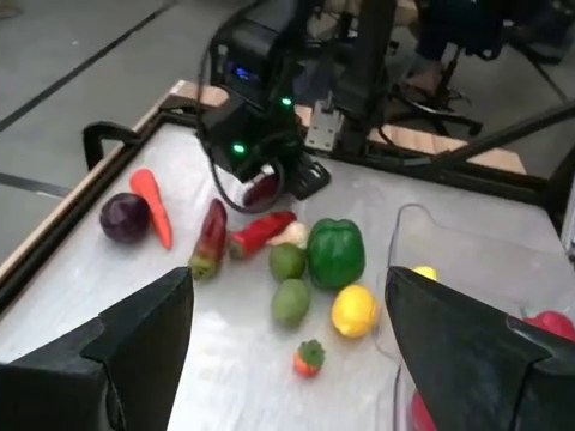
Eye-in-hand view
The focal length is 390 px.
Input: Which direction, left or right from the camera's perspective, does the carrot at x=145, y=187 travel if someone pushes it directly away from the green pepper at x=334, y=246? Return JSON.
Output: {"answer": "left"}
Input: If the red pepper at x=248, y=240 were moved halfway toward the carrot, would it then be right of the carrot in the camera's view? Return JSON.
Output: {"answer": "yes"}
